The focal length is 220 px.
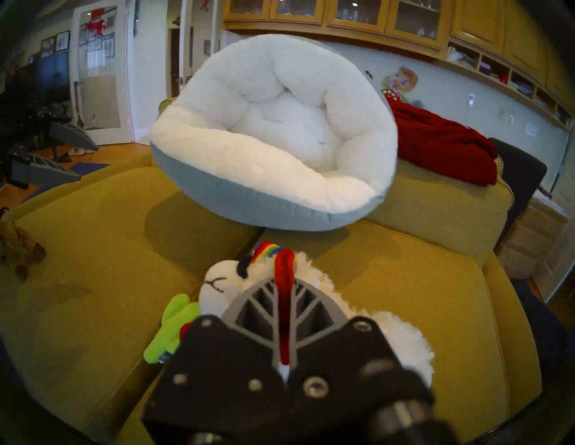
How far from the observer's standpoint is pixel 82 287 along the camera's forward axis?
0.295 m

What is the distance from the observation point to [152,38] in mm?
2525

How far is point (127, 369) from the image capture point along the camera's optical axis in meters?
0.244

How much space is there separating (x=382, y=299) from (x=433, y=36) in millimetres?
1835

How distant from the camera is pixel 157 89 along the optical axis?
299.4cm

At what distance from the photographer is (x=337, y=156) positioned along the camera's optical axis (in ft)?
1.823

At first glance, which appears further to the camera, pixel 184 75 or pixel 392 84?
pixel 392 84

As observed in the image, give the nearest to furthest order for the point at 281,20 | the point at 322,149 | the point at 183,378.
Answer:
the point at 183,378
the point at 322,149
the point at 281,20

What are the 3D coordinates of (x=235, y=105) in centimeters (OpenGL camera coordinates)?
(-11.7, 28.2, -51.4)

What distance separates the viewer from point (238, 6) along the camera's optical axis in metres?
1.458

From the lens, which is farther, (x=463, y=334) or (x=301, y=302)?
(x=463, y=334)

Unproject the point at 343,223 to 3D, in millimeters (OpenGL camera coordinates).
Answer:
(108, -6, -391)

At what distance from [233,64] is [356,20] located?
155.7 centimetres

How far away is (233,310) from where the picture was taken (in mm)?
79

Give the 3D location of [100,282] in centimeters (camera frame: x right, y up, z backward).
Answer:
(-29.7, -10.1, -31.2)

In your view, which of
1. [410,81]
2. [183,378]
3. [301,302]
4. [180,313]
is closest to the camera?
[183,378]

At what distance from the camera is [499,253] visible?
4.007ft

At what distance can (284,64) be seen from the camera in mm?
428

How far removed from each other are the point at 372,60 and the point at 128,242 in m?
2.082

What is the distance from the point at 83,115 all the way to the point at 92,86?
449mm

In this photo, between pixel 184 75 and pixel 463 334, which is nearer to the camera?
pixel 463 334

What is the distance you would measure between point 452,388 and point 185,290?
0.442 metres

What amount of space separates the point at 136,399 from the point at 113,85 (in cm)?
366.9
